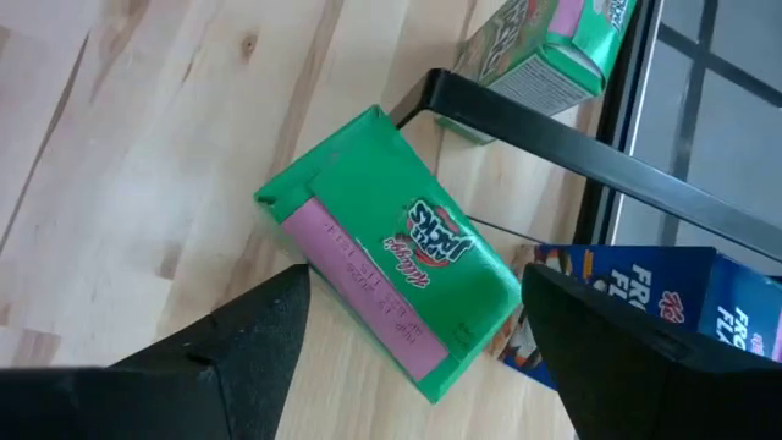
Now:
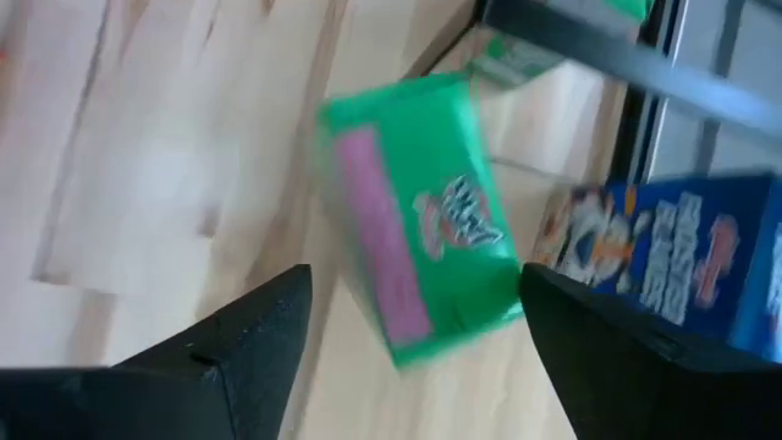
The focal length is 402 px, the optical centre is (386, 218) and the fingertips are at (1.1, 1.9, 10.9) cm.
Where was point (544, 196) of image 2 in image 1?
[511, 252]
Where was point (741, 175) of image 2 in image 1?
[688, 246]
